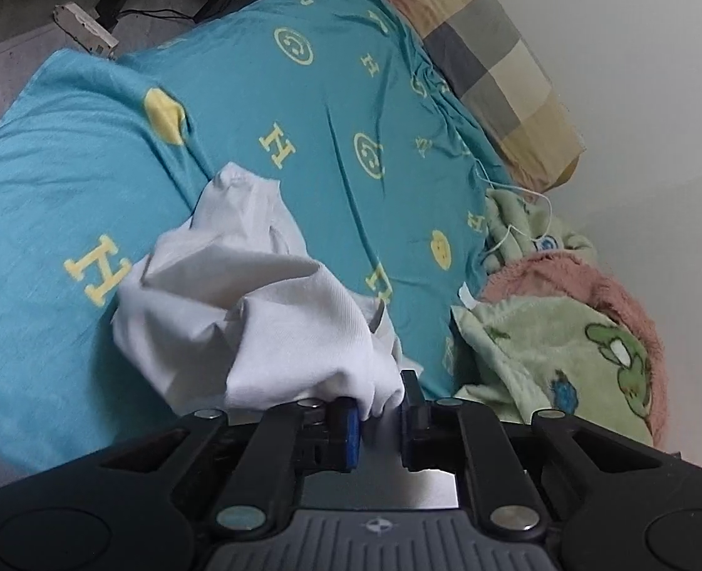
What's the range from the camera to the checked pillow? Answer in a sentence. Not visible? Then just say "missing". Answer: The checked pillow is at a depth of 106.3 centimetres.
How far back from the lens is point (116, 56)? Answer in a sentence. Answer: The distance between the lens and point (116, 56) is 85.5 centimetres.
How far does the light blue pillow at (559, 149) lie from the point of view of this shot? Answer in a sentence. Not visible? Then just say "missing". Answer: missing
Where in the image can you see a teal bed sheet? Not visible? Then just say "missing". Answer: (312, 115)
Straight-line distance, point (410, 19) to point (686, 306)? Answer in a sentence. Answer: The direct distance between point (410, 19) and point (686, 306) works out to 104.0 centimetres.
